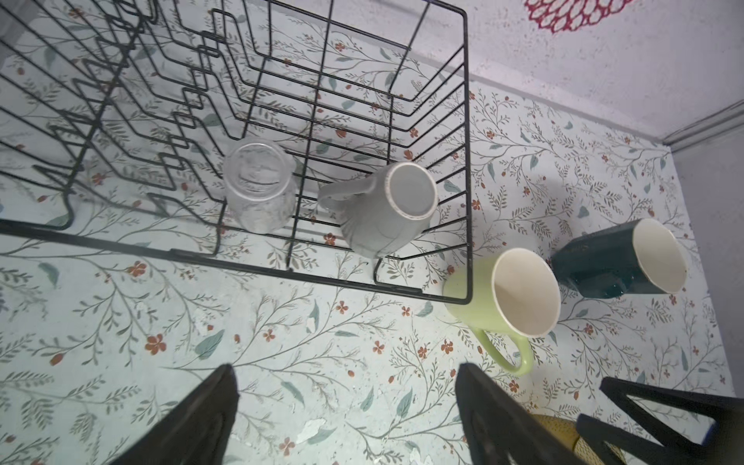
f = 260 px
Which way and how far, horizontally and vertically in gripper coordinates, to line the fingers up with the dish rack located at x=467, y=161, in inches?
4.9 right, 1.1 up
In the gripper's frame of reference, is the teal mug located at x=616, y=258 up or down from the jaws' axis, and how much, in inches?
3.2 down
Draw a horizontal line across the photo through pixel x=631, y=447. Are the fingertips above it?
yes
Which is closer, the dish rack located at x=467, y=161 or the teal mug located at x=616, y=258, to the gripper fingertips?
dish rack
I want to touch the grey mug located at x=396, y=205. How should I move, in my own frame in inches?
1.6 right, 0.2 up, 5.7 forward
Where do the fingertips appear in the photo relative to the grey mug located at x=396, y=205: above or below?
below
